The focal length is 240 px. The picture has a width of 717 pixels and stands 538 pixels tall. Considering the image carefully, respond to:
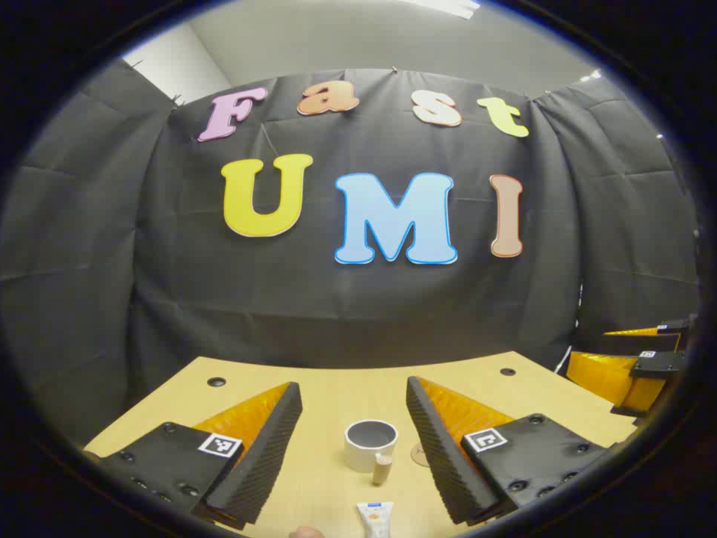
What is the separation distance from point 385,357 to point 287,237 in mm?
533

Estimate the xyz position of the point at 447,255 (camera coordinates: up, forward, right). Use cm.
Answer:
(4.8, 71.1, 27.9)

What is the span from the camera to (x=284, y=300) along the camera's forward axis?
720 millimetres

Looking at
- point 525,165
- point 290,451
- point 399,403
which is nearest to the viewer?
point 290,451

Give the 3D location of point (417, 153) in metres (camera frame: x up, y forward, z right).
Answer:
(0.423, 0.674, 0.193)

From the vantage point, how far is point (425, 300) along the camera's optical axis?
2.427ft

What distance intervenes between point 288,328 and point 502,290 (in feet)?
2.46

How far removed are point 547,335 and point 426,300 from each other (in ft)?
2.04

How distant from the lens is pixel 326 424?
36.1 cm

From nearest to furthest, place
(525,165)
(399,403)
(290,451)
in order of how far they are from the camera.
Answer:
(290,451), (399,403), (525,165)

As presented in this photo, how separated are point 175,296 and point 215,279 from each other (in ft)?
0.68

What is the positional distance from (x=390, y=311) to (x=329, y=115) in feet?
2.50

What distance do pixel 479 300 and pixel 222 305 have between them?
877 mm

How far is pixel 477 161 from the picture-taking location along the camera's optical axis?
66.8 cm

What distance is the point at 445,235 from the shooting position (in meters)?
0.71

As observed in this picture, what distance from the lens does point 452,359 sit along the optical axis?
74.5cm

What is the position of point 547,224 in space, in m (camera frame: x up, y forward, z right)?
(0.198, 0.684, 0.714)

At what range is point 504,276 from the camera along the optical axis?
2.432 feet

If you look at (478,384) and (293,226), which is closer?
(478,384)

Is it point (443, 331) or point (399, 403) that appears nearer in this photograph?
point (399, 403)

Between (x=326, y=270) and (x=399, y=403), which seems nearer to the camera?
(x=399, y=403)

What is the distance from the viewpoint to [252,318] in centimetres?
71.6

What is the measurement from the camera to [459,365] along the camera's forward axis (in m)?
0.63
